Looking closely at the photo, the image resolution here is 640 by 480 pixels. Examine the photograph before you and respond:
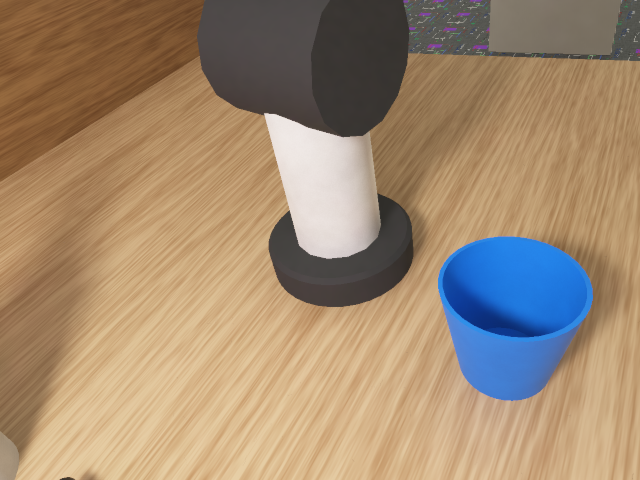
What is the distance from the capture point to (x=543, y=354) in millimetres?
292

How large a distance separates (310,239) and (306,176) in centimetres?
6.6

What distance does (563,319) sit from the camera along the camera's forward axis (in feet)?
1.084

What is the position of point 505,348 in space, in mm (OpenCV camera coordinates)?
(107, 62, 289)

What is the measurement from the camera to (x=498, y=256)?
0.350 m

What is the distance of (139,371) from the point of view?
0.416 metres

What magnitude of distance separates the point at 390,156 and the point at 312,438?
1.175 feet

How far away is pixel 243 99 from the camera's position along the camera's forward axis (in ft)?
1.161

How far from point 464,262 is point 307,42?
177mm

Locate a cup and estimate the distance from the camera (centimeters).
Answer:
(512, 306), 36.9 centimeters

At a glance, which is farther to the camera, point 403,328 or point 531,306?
point 403,328

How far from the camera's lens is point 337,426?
348mm

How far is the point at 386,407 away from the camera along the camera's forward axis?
0.353 metres

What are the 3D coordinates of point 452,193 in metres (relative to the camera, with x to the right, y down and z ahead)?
(0.138, -0.049, 0.524)

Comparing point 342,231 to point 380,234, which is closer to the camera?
point 342,231

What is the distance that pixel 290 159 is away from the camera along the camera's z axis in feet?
1.223

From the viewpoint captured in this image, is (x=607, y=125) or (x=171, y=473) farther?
(x=607, y=125)

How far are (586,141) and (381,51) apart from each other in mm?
338
